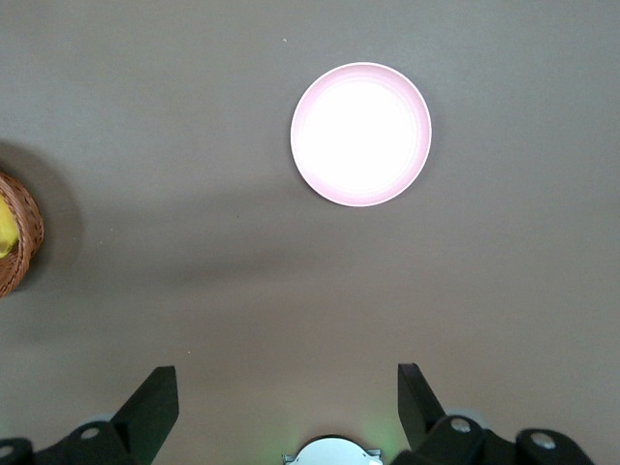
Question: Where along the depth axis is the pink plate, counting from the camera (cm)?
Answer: 53.2 cm.

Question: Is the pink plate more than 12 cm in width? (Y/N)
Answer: Y.

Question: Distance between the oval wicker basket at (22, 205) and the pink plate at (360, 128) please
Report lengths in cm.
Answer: 49.5 cm.

